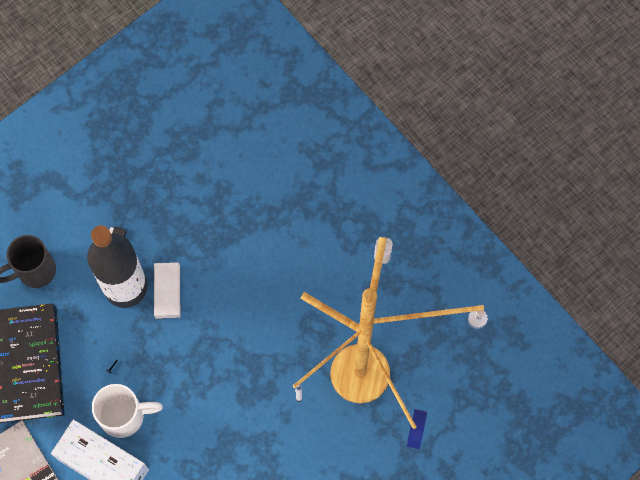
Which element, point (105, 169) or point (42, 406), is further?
point (105, 169)

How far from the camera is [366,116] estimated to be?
265.3cm

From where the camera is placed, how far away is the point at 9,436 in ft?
8.114

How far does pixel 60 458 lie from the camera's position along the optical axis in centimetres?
239.8

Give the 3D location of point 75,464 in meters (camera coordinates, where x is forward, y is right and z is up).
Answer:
(2.395, -0.394, -0.362)

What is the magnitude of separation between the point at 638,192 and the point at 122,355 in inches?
56.44

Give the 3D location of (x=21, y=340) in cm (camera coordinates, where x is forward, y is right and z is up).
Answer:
(249.8, -50.2, -16.9)

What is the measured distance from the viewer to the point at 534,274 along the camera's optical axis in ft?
11.059

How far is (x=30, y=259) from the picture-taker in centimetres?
257.1

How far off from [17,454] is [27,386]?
11.3 centimetres

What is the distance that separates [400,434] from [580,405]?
1.009 feet

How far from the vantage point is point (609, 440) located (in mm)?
2483

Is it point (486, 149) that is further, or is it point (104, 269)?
point (486, 149)

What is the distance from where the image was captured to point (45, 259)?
8.129 feet

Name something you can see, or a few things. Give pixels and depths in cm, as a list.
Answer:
- mug (120,410): 249.4 cm

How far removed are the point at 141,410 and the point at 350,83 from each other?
2.282 feet

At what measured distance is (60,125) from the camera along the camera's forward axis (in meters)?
2.648

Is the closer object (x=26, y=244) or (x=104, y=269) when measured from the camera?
(x=104, y=269)
